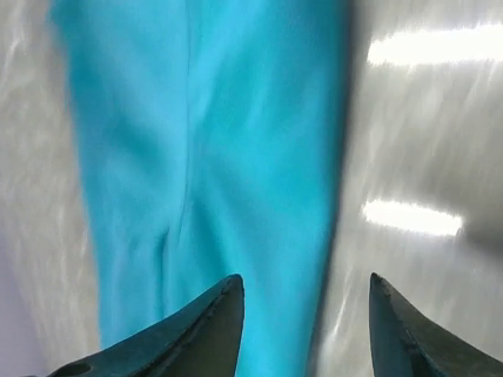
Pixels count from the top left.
Is the teal cloth at pixel (206, 54) sitting left or right of the fingertips?
left
How far must the jaws travel forward to reach the level of the teal cloth at pixel (206, 54)? I need it in centimeters. Round it.
9 cm
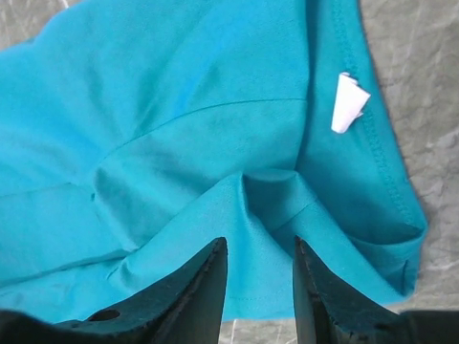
Is the teal cloth at pixel (156, 126) sitting left or right of the fingertips?
left
How far must the jaws travel forward to reach the level of the teal cloth at pixel (156, 126)? I need it in centimeters. Round it.
11 cm
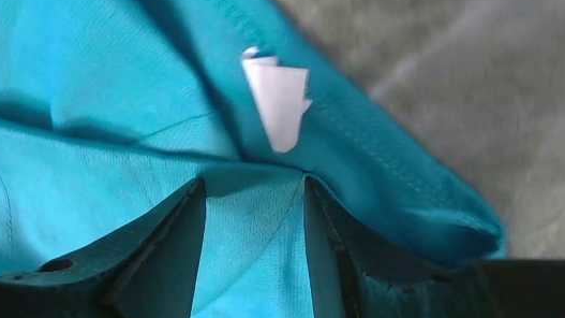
Is the teal cloth at pixel (89, 19) sitting left or right of the fingertips?
left
How far must the jaws travel forward to reach the level of the teal cloth at pixel (89, 19)? I need it in centimeters. Round it.
3 cm
